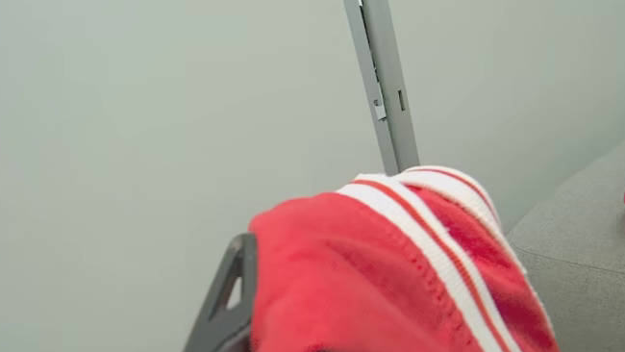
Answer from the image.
1. Looking at this photo, what's the depth of the surface at column 601, row 110, in centimetres?
Around 119.0 cm.
2. What's the spatial distance between the surface at column 233, row 17 and the surface at column 192, row 243, in centimetres?
Best guess: 31.4 cm.
3. What's the depth to the surface at column 553, row 216, in centimetres?
61.8 cm, roughly.
4. Tell me which of the surface at column 192, row 243 and the surface at column 86, row 137 sits nearer to the lens.
The surface at column 86, row 137 is closer to the camera.
5. checking depth order, the surface at column 233, row 17 or the surface at column 472, row 137 nearer the camera?
the surface at column 233, row 17
6. how far is the surface at column 525, row 7 from the surface at column 601, row 110 in real life
Report lengths in centimetres.
They're about 36.6 cm apart.
7. the depth at the surface at column 525, row 7, in centimetres?
Close to 99.8 cm.
